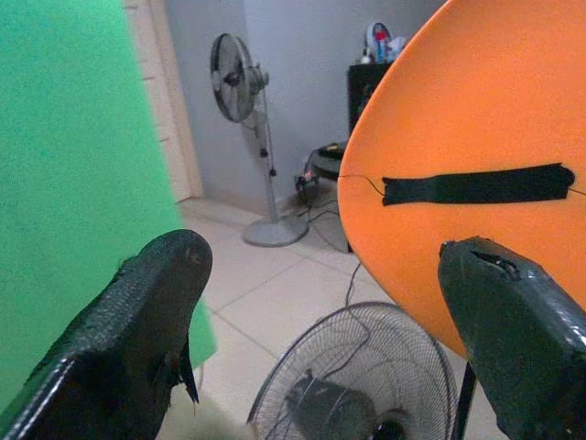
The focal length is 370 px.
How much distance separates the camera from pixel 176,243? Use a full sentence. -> The camera is separated from pixel 176,243 by 8.6 centimeters.
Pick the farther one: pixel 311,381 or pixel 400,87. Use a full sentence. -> Depth comparison of pixel 311,381 and pixel 400,87: the farther is pixel 311,381.
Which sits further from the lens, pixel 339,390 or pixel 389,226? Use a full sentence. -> Of pixel 389,226 and pixel 339,390, the one farther from the camera is pixel 339,390.
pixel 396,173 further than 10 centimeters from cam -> Yes
